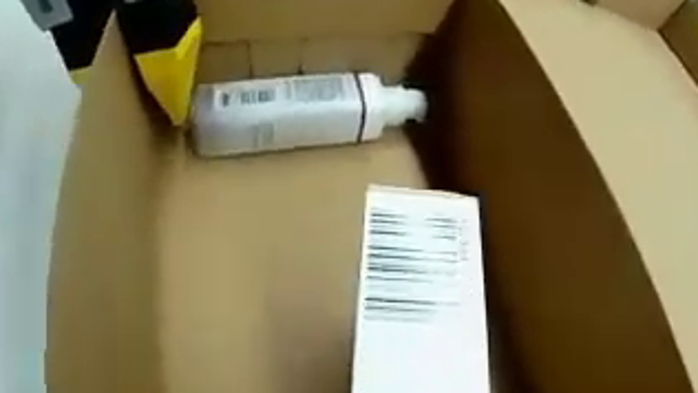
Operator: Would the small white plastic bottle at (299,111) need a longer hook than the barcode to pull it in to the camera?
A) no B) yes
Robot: B
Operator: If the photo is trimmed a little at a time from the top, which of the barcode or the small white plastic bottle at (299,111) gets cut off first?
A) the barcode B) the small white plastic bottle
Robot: B
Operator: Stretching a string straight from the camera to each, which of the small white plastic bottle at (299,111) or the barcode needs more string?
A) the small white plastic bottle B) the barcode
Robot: A
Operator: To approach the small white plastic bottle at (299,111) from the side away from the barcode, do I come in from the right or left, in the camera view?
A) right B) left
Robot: B
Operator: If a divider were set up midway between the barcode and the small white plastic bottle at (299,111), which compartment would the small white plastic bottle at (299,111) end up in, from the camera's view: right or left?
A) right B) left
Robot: B
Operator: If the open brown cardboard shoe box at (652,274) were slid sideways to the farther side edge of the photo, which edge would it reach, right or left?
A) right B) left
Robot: B
